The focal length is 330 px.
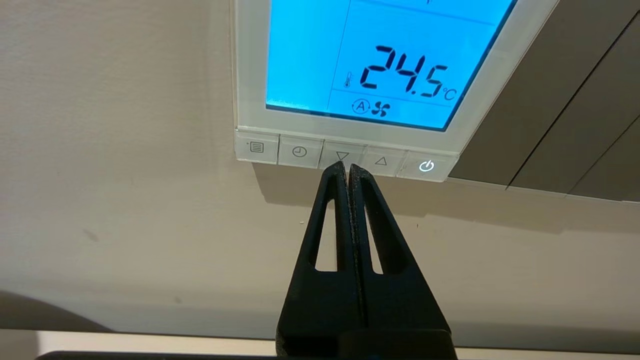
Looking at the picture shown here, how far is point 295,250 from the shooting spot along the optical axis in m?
0.195

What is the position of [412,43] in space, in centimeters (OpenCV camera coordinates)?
(2.6, -4.1, 9.3)

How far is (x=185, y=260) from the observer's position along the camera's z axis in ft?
0.665

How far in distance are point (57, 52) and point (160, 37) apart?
3.7 cm

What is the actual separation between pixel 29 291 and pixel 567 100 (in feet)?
1.101

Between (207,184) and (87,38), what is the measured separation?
0.072 metres

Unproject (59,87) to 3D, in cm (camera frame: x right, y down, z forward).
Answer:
(-9.6, -3.6, 11.8)

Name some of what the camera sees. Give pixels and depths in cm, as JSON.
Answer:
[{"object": "panel", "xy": [380, 74], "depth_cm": 9.9}, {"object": "lit power button", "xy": [425, 166], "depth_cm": 12.5}, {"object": "down-arrow button", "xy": [342, 155], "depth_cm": 12.1}]

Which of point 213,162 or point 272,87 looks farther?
point 213,162

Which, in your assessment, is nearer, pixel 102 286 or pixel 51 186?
pixel 51 186

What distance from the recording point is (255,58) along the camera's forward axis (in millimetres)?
95

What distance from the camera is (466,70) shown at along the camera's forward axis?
3.88 inches

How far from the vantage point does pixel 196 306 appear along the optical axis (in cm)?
24.8

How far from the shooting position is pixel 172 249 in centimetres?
19.4

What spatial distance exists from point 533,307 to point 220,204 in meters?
0.247

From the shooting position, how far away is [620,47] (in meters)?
0.097

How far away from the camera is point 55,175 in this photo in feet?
0.491

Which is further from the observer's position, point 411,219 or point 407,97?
point 411,219
